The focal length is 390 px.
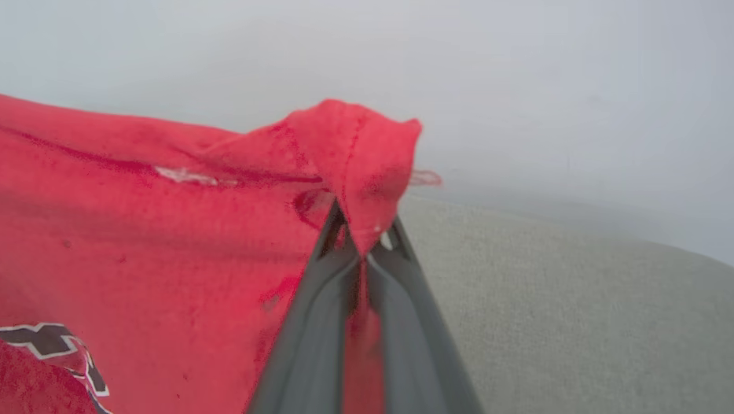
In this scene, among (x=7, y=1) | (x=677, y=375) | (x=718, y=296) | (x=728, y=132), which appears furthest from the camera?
(x=7, y=1)

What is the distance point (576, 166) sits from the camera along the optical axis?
54.0 centimetres

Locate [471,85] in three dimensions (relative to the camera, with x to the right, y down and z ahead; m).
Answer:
(0.134, -0.157, 0.487)

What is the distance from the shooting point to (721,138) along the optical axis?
0.465 meters

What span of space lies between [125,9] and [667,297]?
29.44 inches

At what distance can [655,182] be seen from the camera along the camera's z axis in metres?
0.532

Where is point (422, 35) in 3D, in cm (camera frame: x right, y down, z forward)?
(6.7, -21.0, 45.4)

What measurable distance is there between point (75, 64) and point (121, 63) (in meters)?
0.102

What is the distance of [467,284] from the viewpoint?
14.65 inches

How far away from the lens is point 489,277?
379 mm

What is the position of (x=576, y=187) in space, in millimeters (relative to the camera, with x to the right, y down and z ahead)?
(307, -29, 566)

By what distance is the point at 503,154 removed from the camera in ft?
1.815

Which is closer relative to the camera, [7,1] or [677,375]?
[677,375]

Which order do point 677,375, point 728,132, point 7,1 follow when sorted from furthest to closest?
point 7,1, point 728,132, point 677,375

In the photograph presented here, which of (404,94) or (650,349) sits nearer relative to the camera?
(650,349)

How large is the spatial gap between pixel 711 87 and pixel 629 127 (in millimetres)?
91

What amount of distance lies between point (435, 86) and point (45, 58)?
0.659 meters

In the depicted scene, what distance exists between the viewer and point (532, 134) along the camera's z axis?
1.705 ft

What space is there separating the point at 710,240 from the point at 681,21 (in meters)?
0.369

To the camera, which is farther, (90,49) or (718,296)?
(90,49)

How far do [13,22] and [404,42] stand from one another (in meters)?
0.642

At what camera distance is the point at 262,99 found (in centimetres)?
57.3

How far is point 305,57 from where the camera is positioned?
0.506 metres
